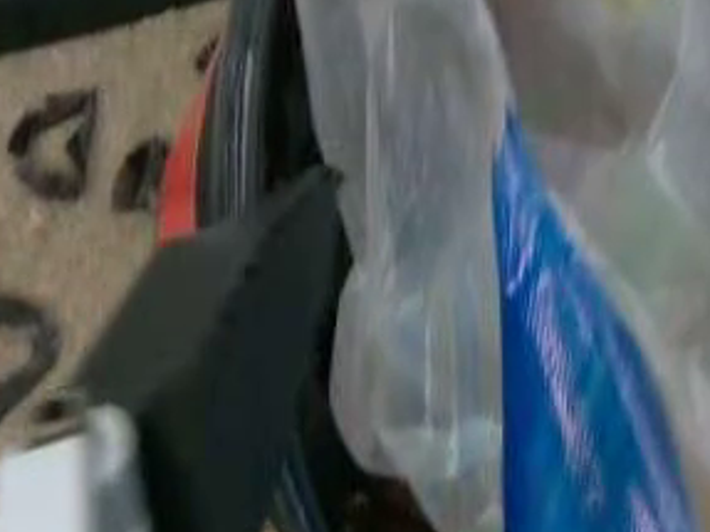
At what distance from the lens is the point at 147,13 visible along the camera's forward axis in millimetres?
621

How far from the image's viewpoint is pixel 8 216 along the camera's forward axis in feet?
1.829

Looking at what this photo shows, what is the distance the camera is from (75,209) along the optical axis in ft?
1.862

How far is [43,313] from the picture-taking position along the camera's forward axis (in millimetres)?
542

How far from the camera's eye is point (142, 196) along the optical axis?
1.896ft
